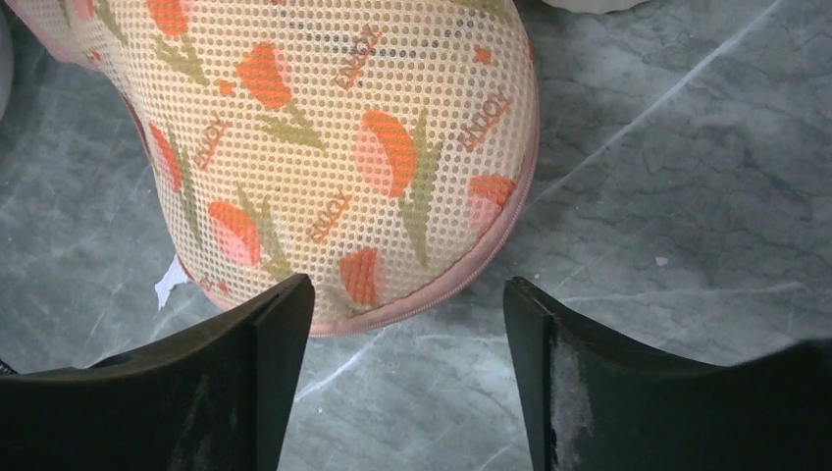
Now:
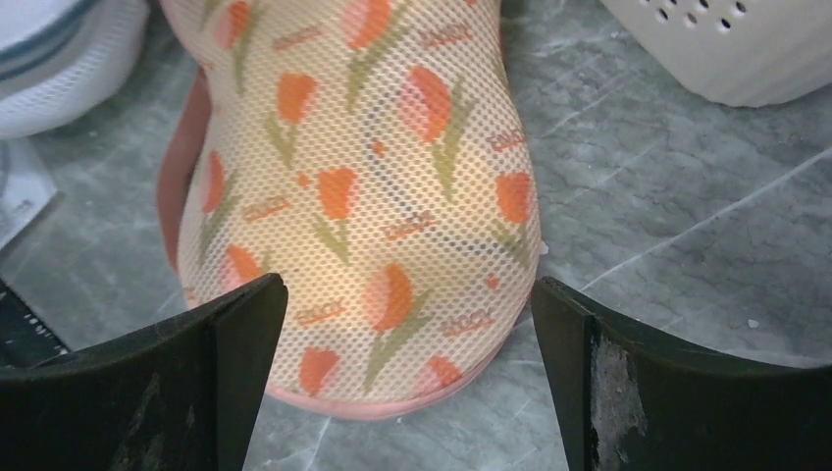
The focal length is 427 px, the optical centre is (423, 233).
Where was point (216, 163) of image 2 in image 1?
moved
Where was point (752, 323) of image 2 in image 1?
[660, 260]
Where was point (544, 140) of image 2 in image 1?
hidden
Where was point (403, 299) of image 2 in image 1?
hidden
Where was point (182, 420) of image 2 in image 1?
on the gripper
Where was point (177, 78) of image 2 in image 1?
[56, 99]
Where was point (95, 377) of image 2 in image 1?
on the gripper
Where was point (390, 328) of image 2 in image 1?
hidden
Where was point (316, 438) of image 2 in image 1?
hidden
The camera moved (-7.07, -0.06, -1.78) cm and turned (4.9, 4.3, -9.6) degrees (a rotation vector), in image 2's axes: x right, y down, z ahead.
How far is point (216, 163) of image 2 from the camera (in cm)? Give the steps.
In image 1: it moved, so can't triangulate
Depth ≈ 19.6 cm
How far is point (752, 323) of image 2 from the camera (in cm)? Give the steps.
In image 1: (660, 260)
Lens distortion: small
With the camera's turn undone = (660, 260) rotated by (-4.9, -4.3, 9.6) degrees = (612, 331)
Parallax in x = 612 − 752 = -140 px
Pixels from centre = 612 − 423 = 189 px
Depth = (focal length × move right − pixels from centre × move ahead) ÷ parallax = (427 × (-7.07) − 189 × (-1.78)) ÷ (-140) = (-3018.89 − (-336.42)) ÷ (-140) = -2682.47 ÷ (-140) = 19.2 cm
